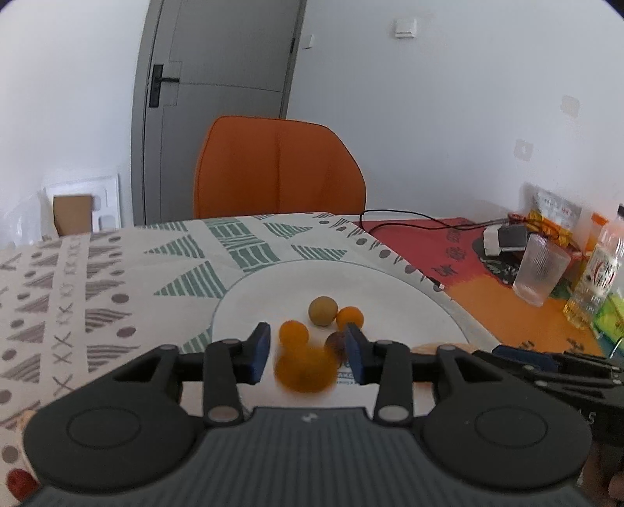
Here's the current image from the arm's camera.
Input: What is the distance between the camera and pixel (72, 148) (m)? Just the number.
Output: 1.004
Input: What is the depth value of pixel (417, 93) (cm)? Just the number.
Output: 82.4
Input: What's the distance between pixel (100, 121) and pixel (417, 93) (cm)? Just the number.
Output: 142.2
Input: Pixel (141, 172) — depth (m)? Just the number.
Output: 1.279
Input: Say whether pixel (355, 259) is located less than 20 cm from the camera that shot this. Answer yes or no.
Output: no
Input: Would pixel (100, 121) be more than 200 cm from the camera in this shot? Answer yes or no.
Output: no
